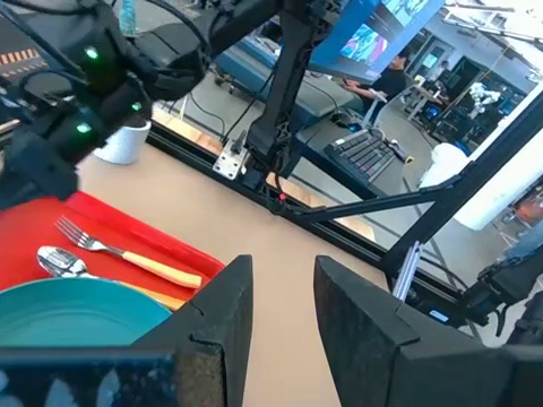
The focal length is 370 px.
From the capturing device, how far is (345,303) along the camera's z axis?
7.9 centimetres

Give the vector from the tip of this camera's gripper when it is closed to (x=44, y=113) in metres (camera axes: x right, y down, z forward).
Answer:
(-0.232, -0.111, 0.246)

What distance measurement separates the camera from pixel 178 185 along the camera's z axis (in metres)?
0.763

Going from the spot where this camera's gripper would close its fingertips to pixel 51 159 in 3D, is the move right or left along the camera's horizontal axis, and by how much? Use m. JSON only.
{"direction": "left", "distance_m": 0.201}

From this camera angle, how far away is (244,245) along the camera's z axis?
713 mm

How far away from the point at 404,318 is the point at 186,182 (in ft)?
2.468

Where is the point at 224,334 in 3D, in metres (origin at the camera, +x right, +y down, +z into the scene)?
(-0.008, 0.022, 0.061)

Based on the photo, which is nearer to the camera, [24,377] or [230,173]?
[24,377]

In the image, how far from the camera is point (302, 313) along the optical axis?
644 mm

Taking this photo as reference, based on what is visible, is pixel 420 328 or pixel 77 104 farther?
pixel 77 104

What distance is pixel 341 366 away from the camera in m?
0.084

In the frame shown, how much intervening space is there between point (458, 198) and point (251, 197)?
0.439 meters

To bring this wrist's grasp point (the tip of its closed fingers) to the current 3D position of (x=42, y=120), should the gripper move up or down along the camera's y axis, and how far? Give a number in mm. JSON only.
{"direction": "up", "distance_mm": 104}

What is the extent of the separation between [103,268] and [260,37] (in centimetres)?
131.9

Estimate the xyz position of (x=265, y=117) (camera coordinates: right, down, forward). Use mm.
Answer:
(-13, -163, 696)

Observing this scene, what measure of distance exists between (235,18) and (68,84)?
0.726ft

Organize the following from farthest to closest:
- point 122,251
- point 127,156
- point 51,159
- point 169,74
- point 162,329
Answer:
point 127,156 → point 122,251 → point 169,74 → point 51,159 → point 162,329

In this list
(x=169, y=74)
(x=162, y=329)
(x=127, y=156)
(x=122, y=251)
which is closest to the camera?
(x=162, y=329)

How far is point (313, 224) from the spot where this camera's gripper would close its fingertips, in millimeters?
791

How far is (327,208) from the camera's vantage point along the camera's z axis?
34.42 inches

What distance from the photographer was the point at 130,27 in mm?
646

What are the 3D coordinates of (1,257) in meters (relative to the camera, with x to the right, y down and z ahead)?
(-0.328, 0.065, 0.423)

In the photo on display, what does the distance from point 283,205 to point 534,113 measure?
49.8cm

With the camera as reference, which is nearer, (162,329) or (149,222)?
(162,329)

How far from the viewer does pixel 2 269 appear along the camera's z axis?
1.353 ft

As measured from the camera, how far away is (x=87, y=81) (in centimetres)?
34.6
